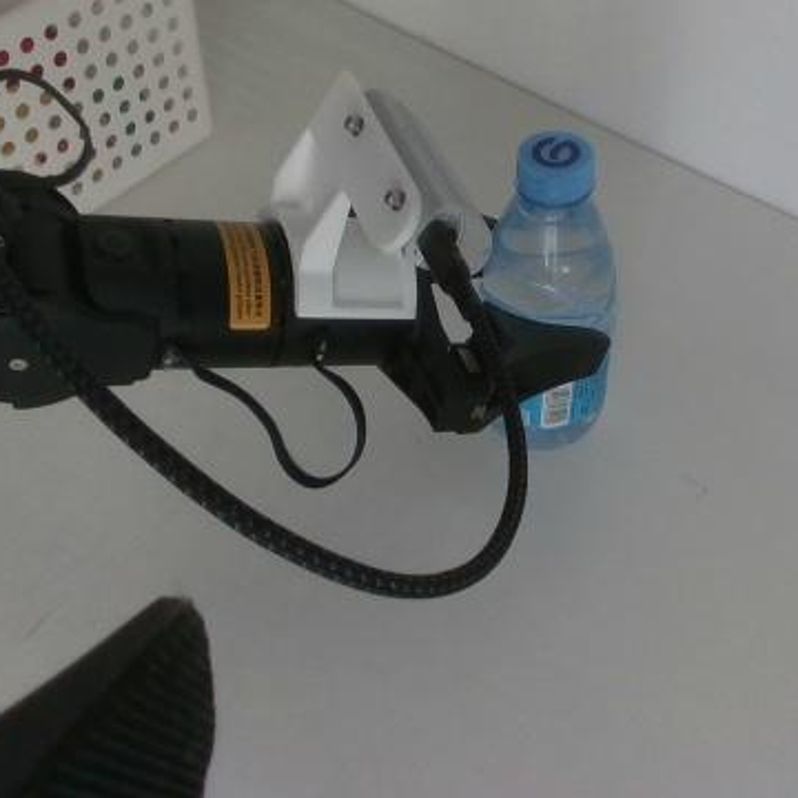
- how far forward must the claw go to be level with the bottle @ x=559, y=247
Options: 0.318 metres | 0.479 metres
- 0.318 metres
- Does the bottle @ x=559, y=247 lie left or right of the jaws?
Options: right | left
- right
